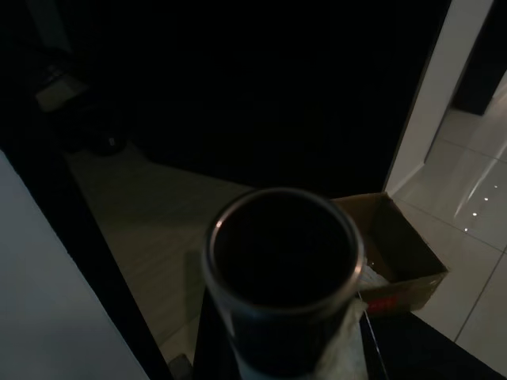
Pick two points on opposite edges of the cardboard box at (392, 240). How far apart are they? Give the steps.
Actual span ≈ 30.9 cm
Opposite edges: (378, 193), (412, 309)
Apparent span = √((412 − 378)² + (309 − 193)²) = 121 px
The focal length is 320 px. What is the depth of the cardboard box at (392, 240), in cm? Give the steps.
Depth = focal length × actual span ÷ apparent span = 320 × 30.9 ÷ 121 = 81.7 cm
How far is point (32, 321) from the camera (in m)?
0.28
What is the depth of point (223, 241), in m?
0.08
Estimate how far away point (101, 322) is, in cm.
34.8
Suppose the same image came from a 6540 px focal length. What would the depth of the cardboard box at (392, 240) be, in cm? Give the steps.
Depth = focal length × actual span ÷ apparent span = 6540 × 30.9 ÷ 121 = 1670.1 cm
